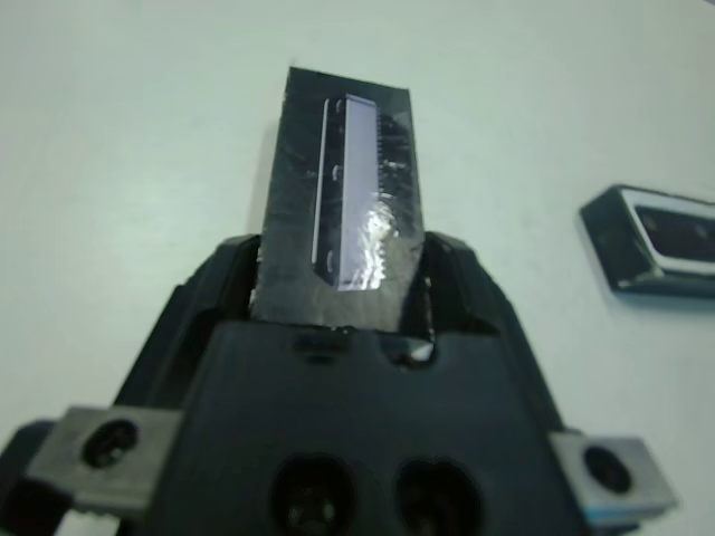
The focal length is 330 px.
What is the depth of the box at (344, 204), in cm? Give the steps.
Actual span ≈ 5.1 cm
Opposite edges: (269, 193), (420, 215)
Span in the image = √((420 - 269)² + (215 - 193)²) = 153 px
Depth = focal length × actual span / span in the image = 330 × 5.1 / 153 = 11.0 cm
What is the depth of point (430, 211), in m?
0.161
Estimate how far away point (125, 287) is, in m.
0.120
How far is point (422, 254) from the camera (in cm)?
10.6
